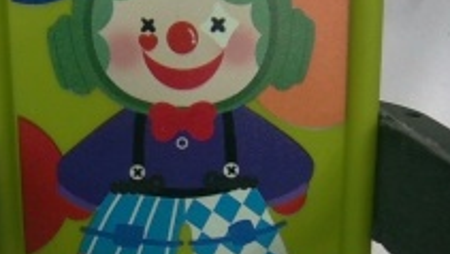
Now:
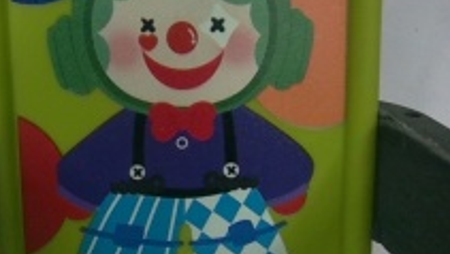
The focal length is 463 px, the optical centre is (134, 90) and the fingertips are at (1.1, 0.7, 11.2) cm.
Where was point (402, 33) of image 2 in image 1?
[434, 36]
